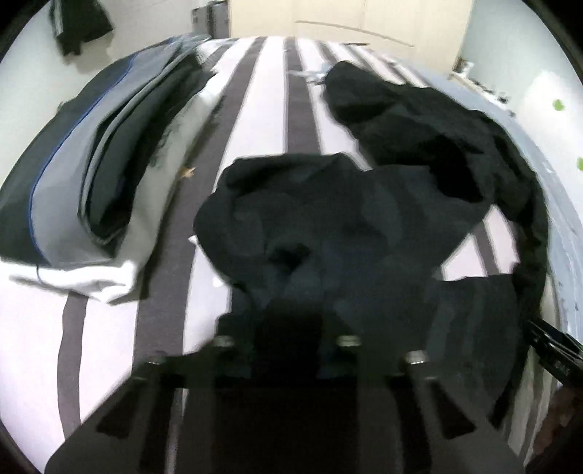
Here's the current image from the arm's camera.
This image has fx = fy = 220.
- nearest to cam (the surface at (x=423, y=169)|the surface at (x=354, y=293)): the surface at (x=354, y=293)
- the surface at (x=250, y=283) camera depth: 4.8 in
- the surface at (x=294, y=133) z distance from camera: 8.0 in
